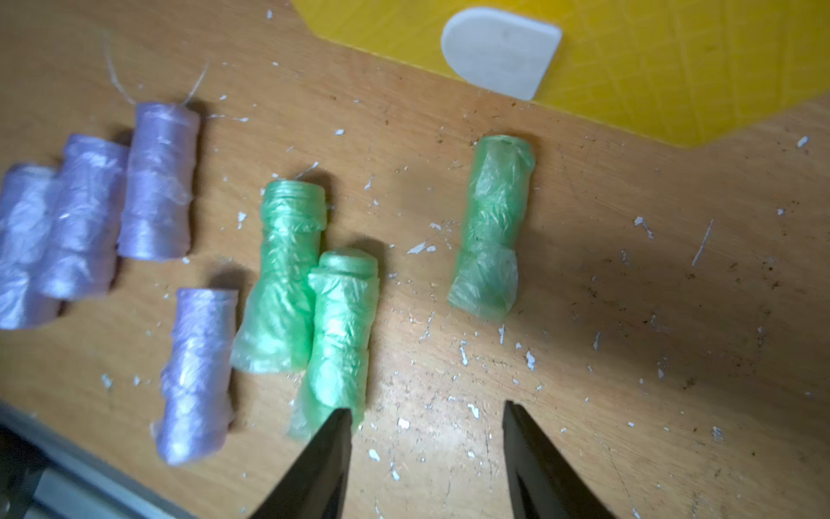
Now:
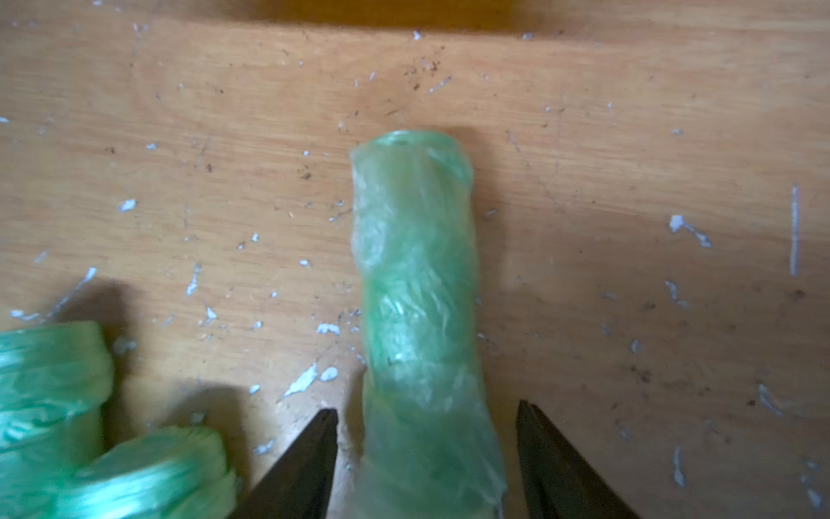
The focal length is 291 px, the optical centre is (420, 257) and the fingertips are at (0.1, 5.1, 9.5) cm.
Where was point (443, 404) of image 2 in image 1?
[497, 262]
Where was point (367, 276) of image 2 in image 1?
[476, 199]
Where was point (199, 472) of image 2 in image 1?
[373, 269]
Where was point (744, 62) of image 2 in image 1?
[712, 139]
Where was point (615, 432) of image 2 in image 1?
[570, 316]
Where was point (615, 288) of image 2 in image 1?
[592, 246]
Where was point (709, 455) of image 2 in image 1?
[614, 340]
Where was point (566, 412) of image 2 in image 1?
[547, 300]
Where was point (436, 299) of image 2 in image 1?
[504, 217]
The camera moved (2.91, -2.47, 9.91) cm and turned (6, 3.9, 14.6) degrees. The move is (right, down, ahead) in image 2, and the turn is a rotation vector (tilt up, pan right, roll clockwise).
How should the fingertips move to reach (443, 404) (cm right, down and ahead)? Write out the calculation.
Same point in image 1: (497, 262)
Lens distortion: small
With the camera's turn undone = (497, 262) rotated by (-6, -3.9, -14.6) degrees = (479, 275)
Parallax in y = 275 - 404 = -129 px
Pixels from centre = 275 - 257 = 18 px
Depth = (focal length * move down - pixels from centre * move ahead) / parallax = (291 * (-2.47) - 18 * 9.91) / (-129) = (-718.77 - 178.38) / (-129) = -897.15 / (-129) = 7.0 cm
Right of the camera ≈ 0.5 cm
Down from the camera ≈ 3.3 cm
From the fingertips = (right, down, depth) - fingertips = (0.5, 3.3, 7.0) - (0.1, 5.1, 9.5) = (0.4, -1.8, -2.5) cm
Would the fingertips close on that exact spot? no
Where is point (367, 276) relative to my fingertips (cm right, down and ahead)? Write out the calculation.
Same point in image 1: (476, 199)
Lens distortion: small
With the camera's turn undone = (476, 199) rotated by (-6, -3.9, -14.6) degrees = (443, 221)
Parallax in x = 443 - 367 = 76 px
Pixels from centre = 443 - 420 = 23 px
Depth = (focal length * move right - pixels from centre * move ahead) / parallax = (291 * 2.91 - 23 * 9.91) / 76 = (846.81 - 227.93) / 76 = 618.88 / 76 = 8.1 cm
Right of the camera = (x - centre x) * depth / focal length = (367 - 420) * 8.1 / 291 = -1.5 cm
Down from the camera = (y - centre y) * depth / focal length = (276 - 257) * 8.1 / 291 = 0.5 cm
From the fingertips = (right, down, depth) - fingertips = (-1.5, 0.5, 8.1) - (0.1, 5.1, 9.5) = (-1.6, -4.6, -1.4) cm
Would the fingertips close on that exact spot? no
